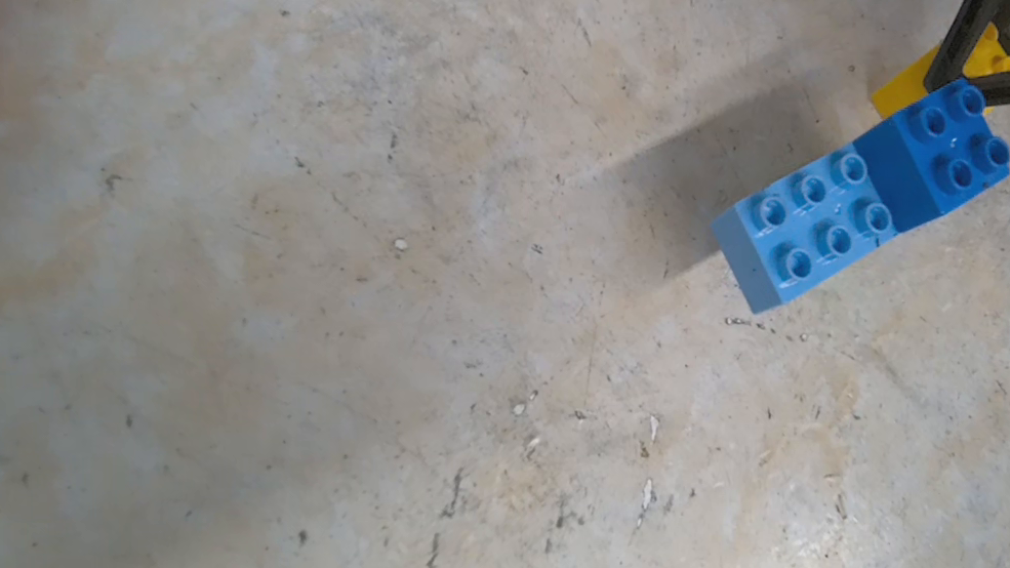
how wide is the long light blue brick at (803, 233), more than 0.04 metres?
no

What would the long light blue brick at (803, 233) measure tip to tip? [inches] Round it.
3

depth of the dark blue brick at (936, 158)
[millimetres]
202

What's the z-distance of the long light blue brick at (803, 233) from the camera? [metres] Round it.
0.20

